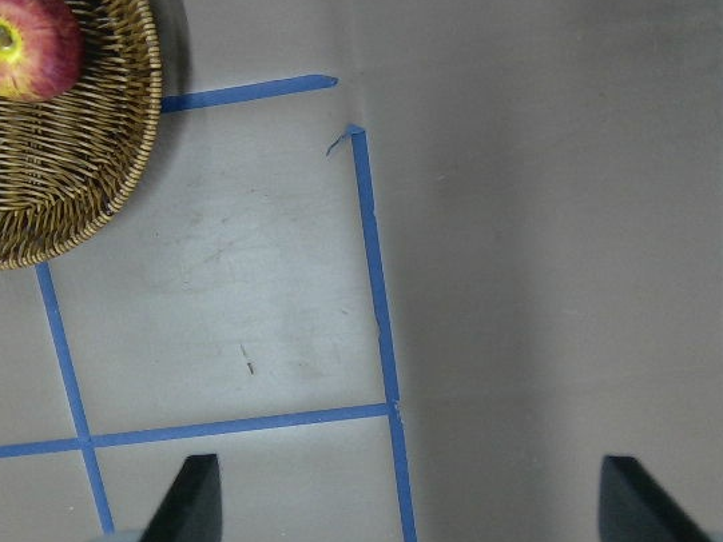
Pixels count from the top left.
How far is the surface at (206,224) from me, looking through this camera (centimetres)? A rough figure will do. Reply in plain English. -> The surface at (206,224) is at a depth of 42 centimeters.
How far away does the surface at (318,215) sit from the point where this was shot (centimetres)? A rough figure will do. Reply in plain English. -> In this image, the depth of the surface at (318,215) is roughly 42 centimeters.
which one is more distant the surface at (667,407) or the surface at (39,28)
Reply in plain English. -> As for the surface at (667,407) and the surface at (39,28), the farther away is the surface at (667,407).
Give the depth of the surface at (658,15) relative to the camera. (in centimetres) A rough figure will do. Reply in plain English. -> The surface at (658,15) is at a depth of 39 centimeters.
